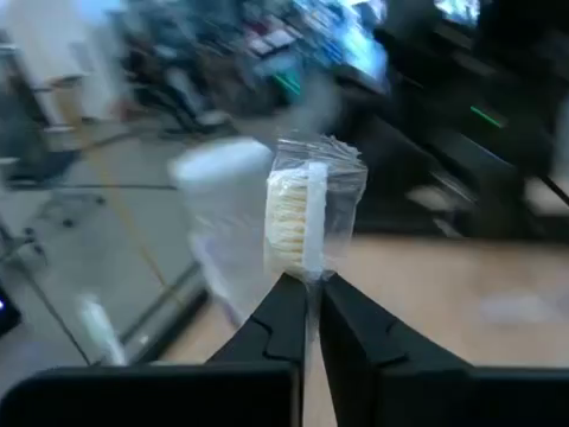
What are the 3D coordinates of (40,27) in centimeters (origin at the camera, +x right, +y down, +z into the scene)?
(-250.8, -191.0, 386.8)

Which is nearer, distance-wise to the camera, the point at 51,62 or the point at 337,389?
the point at 337,389

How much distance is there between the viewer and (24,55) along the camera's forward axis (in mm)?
3770

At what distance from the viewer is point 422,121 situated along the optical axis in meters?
0.236

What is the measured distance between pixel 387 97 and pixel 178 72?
4765 millimetres

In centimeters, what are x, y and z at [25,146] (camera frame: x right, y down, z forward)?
(-213.8, -55.3, 309.4)

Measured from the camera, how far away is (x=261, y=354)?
61 millimetres

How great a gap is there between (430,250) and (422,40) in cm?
36.1

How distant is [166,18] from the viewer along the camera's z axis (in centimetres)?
436.3

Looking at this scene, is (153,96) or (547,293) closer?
(547,293)

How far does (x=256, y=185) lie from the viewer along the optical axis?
1.302ft

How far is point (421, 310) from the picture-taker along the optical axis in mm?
442

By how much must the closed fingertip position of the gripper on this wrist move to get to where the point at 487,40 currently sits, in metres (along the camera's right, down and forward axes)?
(0.116, -0.125, 0.126)

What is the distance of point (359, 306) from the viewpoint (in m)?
0.081

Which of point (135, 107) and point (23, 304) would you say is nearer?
point (23, 304)

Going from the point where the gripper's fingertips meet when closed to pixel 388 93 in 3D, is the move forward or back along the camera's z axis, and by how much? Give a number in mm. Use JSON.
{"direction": "forward", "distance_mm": 149}

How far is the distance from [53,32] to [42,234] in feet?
7.565

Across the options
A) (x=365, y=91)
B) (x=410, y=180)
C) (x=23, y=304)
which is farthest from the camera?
(x=23, y=304)

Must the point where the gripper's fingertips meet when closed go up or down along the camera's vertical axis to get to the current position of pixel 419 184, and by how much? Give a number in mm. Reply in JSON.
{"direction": "up", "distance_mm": 38}

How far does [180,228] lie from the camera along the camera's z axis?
2668 millimetres

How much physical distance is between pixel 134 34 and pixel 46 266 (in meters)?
3.039

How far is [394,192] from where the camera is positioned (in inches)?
9.90

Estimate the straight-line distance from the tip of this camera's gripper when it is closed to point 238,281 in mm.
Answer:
338

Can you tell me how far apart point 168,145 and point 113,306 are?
288.0 centimetres

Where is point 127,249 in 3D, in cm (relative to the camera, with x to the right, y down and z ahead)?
(-106.1, 24.4, 255.7)

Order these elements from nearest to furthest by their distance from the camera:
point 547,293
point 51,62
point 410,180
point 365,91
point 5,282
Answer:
point 410,180
point 365,91
point 547,293
point 5,282
point 51,62

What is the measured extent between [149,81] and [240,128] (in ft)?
4.179
